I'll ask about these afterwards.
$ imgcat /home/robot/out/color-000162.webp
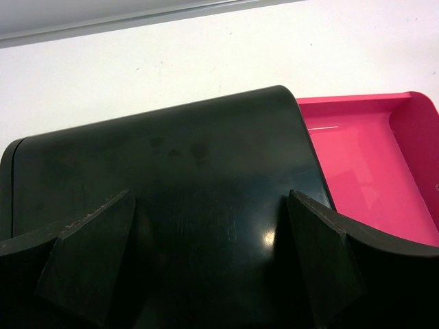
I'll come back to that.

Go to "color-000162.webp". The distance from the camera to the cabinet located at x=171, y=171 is 163 mm.
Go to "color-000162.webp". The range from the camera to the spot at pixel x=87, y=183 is 165 mm.
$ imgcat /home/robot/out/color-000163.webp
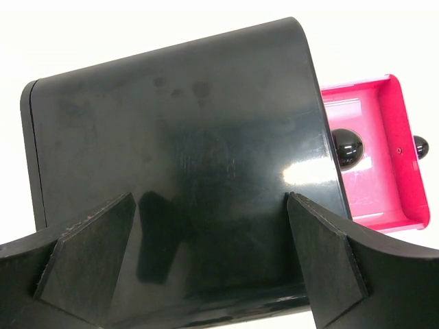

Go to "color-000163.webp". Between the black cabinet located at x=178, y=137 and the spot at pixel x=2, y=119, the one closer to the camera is the black cabinet located at x=178, y=137.
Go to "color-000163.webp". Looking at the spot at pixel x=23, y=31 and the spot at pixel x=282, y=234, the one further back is the spot at pixel x=23, y=31.
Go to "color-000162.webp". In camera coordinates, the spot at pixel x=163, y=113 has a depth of 181 mm.
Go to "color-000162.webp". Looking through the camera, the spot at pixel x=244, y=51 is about 404 mm away.
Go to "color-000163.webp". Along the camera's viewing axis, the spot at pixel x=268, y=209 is 152 mm out.
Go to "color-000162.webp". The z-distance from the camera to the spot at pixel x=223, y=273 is 144 mm.
